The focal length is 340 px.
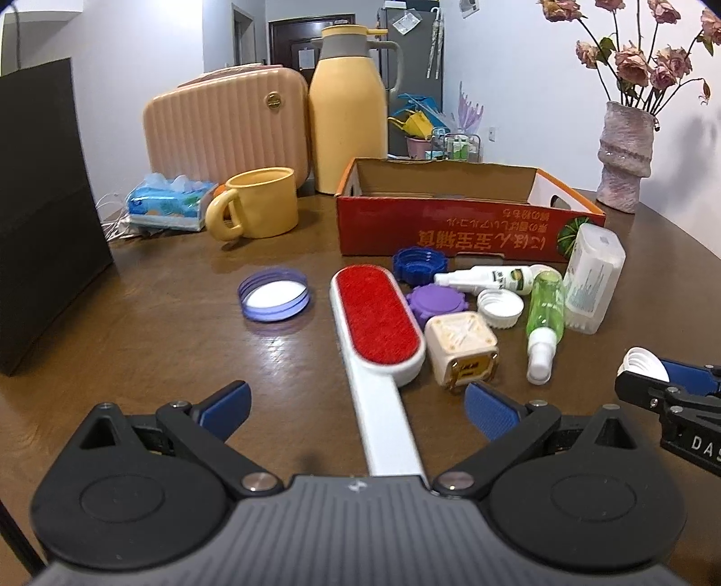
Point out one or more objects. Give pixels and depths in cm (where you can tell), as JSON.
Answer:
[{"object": "brush", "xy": [379, 343], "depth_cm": 22.2}, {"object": "round clear purple lid", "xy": [274, 293]}, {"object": "black paper bag", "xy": [41, 217]}, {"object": "dark brown wooden bench", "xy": [158, 343], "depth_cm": 26.8}, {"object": "tall yellow thermos jug", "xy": [349, 117], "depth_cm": 50.3}, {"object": "pink rough vase", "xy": [624, 158], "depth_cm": 49.5}]

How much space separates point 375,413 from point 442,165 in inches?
18.24

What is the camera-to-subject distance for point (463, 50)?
1888 mm

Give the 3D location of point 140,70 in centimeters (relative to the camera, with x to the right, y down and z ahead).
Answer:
(-185.5, -195.5, 188.7)

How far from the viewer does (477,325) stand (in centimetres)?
22.7

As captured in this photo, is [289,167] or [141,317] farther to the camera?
[289,167]

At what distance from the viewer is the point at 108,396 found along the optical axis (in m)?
0.212

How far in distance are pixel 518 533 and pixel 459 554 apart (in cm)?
1.1

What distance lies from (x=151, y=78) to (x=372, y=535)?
3206mm

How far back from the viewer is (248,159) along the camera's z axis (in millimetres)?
527

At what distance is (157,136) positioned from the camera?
18.76 inches

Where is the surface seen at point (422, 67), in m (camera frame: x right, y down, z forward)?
(0.569, -2.090, 2.456)

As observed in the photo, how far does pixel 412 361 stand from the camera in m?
0.213

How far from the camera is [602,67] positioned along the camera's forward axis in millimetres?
680

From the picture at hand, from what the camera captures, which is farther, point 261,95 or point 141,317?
point 261,95

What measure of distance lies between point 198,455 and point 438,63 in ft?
10.777

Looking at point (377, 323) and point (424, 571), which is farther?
point (377, 323)

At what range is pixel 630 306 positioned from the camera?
0.288m
